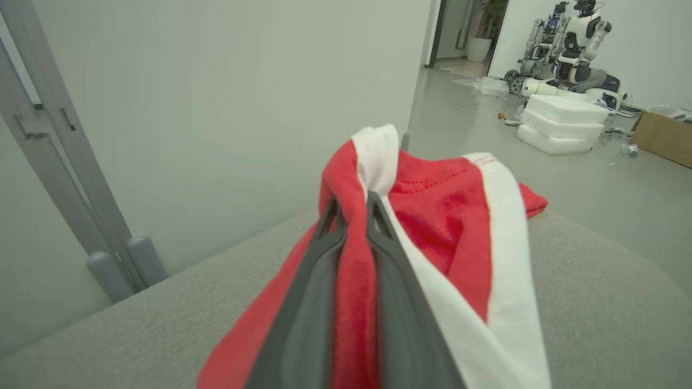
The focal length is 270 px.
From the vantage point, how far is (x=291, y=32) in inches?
22.13

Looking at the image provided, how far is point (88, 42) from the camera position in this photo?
1.153 ft

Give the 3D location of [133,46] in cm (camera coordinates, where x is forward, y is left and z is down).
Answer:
(38.9, 32.7, -21.5)

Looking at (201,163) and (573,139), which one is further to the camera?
(573,139)

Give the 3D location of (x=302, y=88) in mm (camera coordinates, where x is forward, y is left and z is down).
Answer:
(642, 107, -240)

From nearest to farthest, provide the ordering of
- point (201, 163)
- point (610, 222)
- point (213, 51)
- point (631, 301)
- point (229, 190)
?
point (631, 301), point (213, 51), point (201, 163), point (229, 190), point (610, 222)

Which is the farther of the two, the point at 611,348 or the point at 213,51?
the point at 213,51

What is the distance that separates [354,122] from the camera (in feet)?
2.741

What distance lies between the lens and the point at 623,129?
6.898 ft

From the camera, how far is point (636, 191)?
1.366 metres

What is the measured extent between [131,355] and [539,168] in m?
1.877

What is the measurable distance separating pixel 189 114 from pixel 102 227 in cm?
25.8

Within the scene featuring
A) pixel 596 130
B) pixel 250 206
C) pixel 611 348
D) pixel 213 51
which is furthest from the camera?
pixel 596 130

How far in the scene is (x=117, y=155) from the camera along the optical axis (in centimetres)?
43.3

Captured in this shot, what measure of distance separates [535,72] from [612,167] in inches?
65.35

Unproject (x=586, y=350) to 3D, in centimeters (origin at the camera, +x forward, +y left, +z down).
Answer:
(25.8, -24.7, 17.0)

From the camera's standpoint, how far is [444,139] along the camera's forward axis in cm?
186.5

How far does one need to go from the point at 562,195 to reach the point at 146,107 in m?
1.679

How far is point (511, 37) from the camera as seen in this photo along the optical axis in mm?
3091

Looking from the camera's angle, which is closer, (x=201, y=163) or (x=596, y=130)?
(x=201, y=163)

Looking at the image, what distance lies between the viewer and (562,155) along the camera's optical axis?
168.6 centimetres

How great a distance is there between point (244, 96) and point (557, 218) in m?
0.645

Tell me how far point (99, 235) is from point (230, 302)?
37.6 cm
